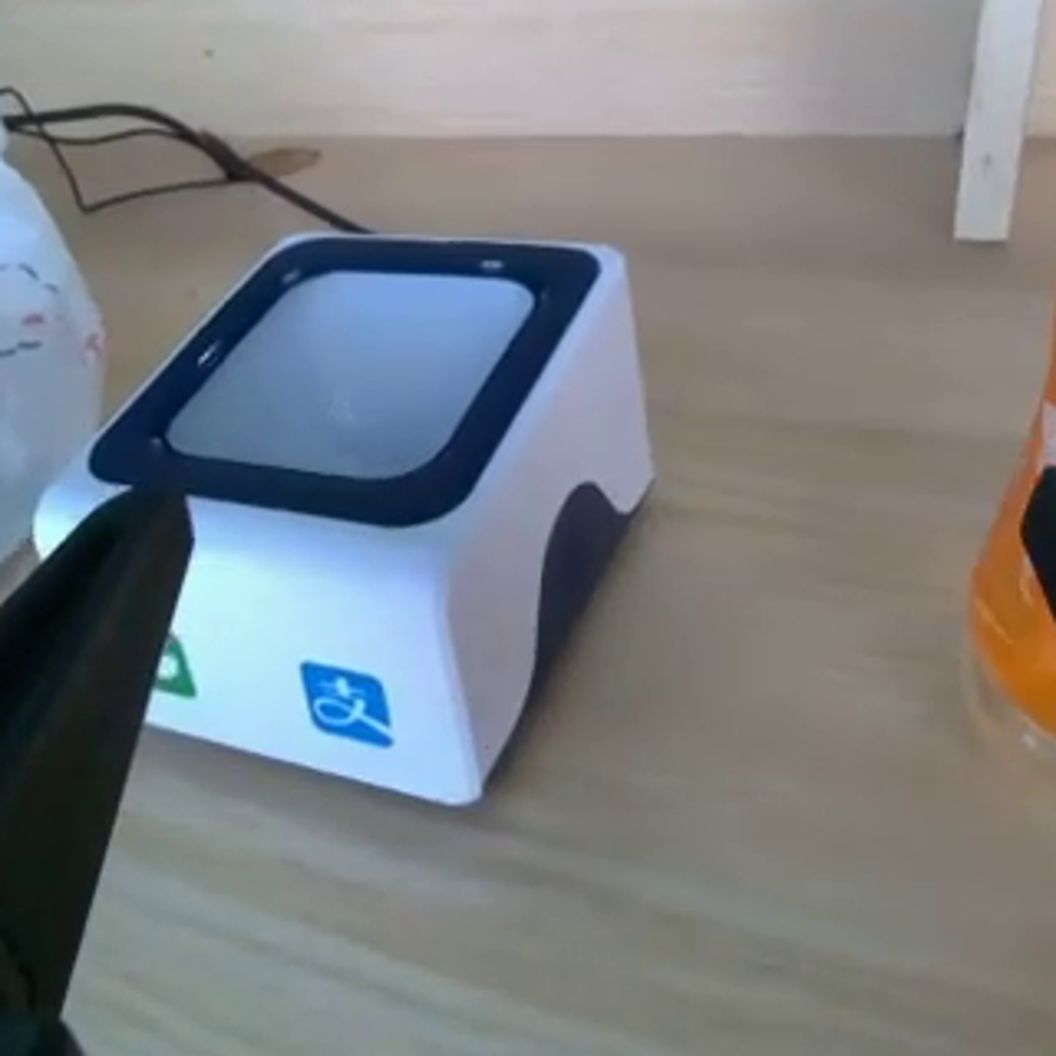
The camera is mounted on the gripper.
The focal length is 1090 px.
| width (the white scanner box located at (384, 420)) (m) | 0.109 |
| the white scanner box located at (384, 420) observed depth (m) | 0.230 |
